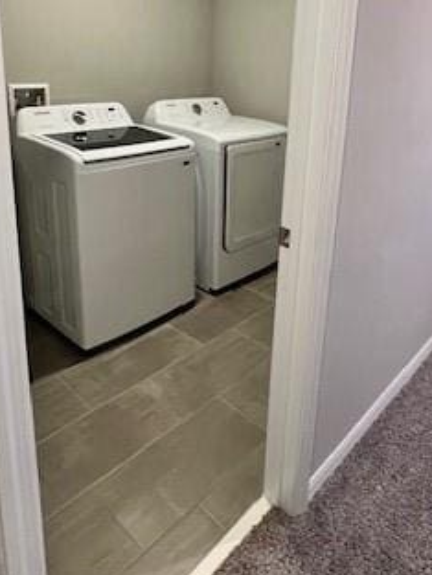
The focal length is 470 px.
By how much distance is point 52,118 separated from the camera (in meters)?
2.32

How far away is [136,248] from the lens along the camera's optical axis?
7.38ft

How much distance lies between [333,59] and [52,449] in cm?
161

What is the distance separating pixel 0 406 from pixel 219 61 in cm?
299

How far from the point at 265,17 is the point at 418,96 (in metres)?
1.78

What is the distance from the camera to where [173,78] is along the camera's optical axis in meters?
2.95

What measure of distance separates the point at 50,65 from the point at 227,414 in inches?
76.4

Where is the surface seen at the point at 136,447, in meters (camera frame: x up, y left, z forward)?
(-0.52, 0.27, 1.88)

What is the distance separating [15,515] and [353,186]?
101cm

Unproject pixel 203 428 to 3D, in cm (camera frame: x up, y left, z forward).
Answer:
(-49, 4, 195)

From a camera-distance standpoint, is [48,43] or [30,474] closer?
[30,474]

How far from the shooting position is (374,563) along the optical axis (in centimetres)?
151

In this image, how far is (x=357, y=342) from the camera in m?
1.63

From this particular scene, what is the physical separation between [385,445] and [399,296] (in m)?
0.54

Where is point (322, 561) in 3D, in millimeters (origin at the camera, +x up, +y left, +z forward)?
(-730, -312, 1519)

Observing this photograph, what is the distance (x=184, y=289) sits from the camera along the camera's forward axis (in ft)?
8.48

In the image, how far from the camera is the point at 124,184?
6.75 feet

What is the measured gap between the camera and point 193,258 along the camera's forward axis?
102 inches

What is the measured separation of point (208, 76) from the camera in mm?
3183

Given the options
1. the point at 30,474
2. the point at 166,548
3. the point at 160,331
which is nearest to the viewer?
the point at 30,474

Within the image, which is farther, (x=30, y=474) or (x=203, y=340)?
(x=203, y=340)

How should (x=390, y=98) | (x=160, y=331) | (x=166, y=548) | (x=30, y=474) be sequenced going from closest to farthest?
(x=30, y=474) < (x=390, y=98) < (x=166, y=548) < (x=160, y=331)

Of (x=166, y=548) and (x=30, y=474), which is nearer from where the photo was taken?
(x=30, y=474)
